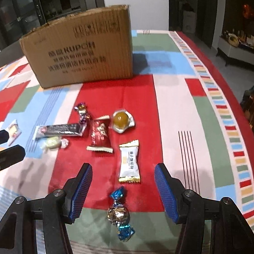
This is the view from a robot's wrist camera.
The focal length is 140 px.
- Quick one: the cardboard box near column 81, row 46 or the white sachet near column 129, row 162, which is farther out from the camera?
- the cardboard box
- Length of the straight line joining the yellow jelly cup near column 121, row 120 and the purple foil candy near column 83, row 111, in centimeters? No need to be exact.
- 7 centimeters
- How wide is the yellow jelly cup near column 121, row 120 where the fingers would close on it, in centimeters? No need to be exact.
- 4 centimeters
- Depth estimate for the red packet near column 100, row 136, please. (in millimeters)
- 189 millimeters
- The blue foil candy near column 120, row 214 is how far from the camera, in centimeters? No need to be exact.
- 13 centimeters
